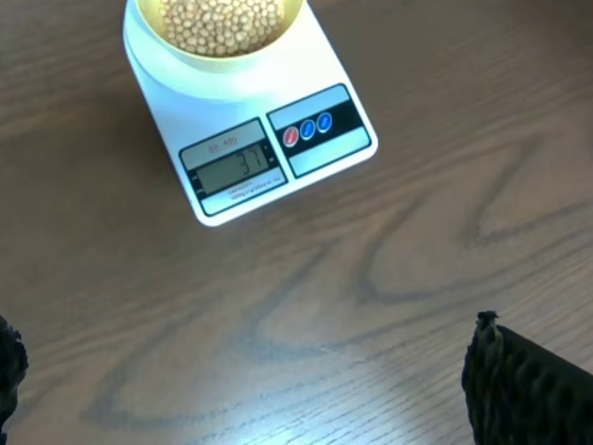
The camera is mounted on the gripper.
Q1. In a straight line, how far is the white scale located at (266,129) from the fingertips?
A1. 10.8 in

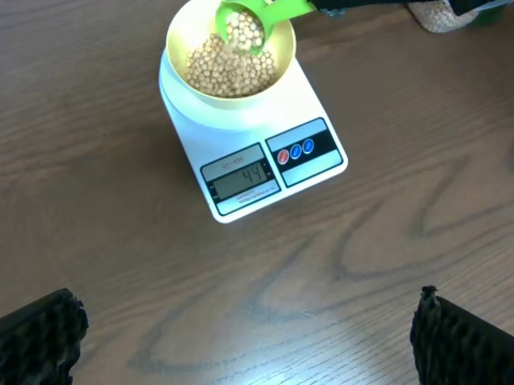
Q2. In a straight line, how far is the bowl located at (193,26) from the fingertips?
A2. 12.6 in

